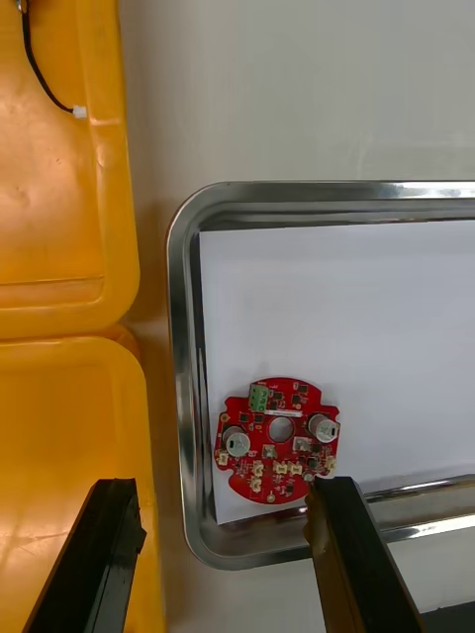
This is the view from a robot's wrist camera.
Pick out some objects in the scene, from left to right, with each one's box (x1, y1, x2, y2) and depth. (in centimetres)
yellow plastic bin: [0, 336, 164, 633], 25.4 cm
yellow plastic bin: [0, 0, 139, 338], 23.8 cm
black cable: [22, 2, 73, 114], 20.9 cm
silver metal tray: [167, 182, 475, 570], 30.1 cm
white paper sheet: [201, 222, 475, 523], 28.5 cm
red circuit board: [214, 378, 340, 504], 27.7 cm

